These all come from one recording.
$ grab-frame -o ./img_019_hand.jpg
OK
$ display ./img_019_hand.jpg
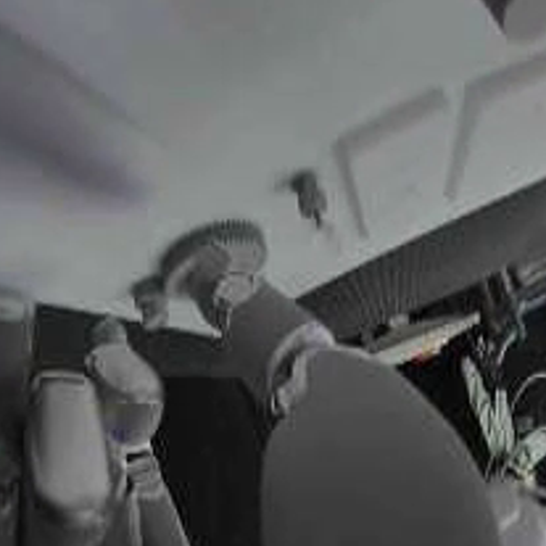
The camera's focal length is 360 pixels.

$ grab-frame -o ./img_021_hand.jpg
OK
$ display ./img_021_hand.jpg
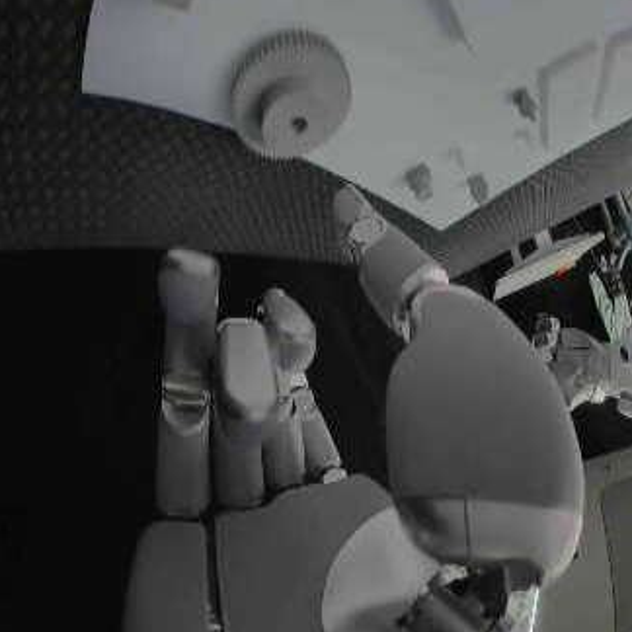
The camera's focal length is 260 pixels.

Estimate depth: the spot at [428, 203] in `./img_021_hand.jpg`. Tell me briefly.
Roughly 266 millimetres.
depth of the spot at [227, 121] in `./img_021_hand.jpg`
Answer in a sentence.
That's 126 millimetres.
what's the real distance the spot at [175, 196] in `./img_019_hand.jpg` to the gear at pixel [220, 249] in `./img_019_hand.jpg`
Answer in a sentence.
That's roughly 38 millimetres.
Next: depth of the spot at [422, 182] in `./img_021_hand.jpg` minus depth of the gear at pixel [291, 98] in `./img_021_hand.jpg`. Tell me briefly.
94 millimetres farther.
